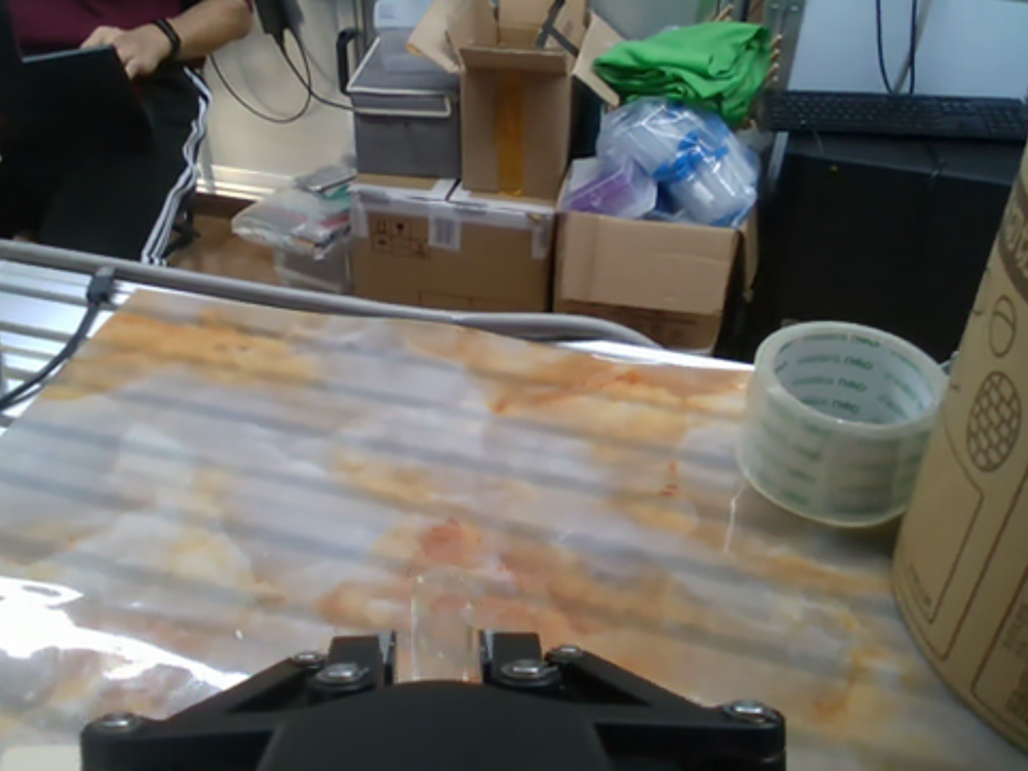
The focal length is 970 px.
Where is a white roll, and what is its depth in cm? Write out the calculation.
Pixel: (847, 384)
Edges: (805, 514), (864, 326)
Apparent span = √((864 − 805)² + (514 − 326)²) = 197 px
True span ≈ 10.9 cm
Distance = focal length × true span / apparent span = 970 × 10.9 / 197 = 53.7 cm
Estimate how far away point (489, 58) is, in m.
1.571
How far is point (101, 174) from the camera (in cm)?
143.3
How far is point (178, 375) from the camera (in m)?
0.590
